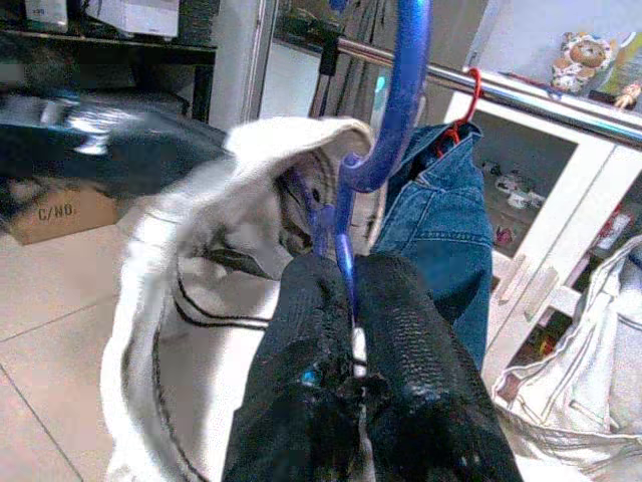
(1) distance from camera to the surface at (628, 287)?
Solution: From the lens, the surface at (628, 287) is about 44.4 centimetres away.
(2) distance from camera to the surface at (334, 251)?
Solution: From the lens, the surface at (334, 251) is about 9.6 centimetres away.
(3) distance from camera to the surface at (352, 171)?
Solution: From the lens, the surface at (352, 171) is about 7.8 centimetres away.
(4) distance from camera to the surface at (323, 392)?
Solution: From the lens, the surface at (323, 392) is about 6.0 centimetres away.
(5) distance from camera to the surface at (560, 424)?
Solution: From the lens, the surface at (560, 424) is about 44.4 centimetres away.
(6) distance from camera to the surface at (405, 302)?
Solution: From the lens, the surface at (405, 302) is about 7.0 centimetres away.
